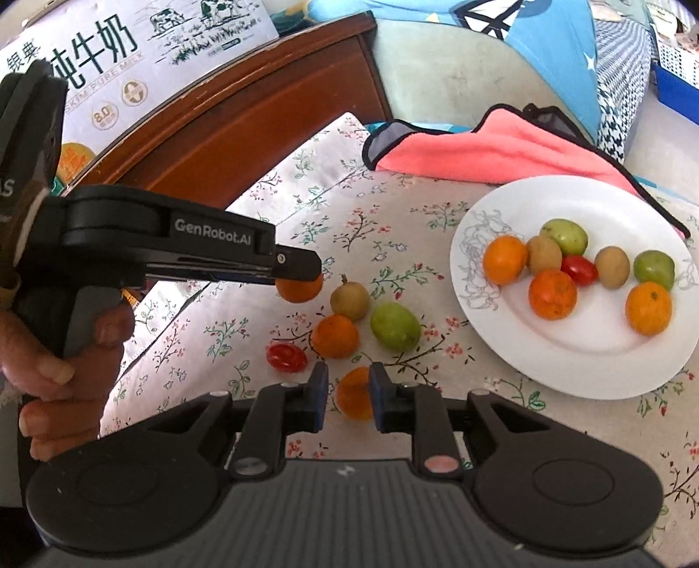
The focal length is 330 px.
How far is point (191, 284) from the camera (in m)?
0.328
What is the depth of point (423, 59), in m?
0.343
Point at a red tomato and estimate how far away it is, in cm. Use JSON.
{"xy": [583, 273], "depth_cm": 16.9}
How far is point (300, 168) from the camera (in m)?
0.367
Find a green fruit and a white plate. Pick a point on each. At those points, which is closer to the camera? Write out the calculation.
Green fruit: pixel (396, 328), depth ≈ 19.2 cm
White plate: pixel (588, 354), depth ≈ 14.9 cm
Comparison: 14.9 < 19.2
Closer: white plate
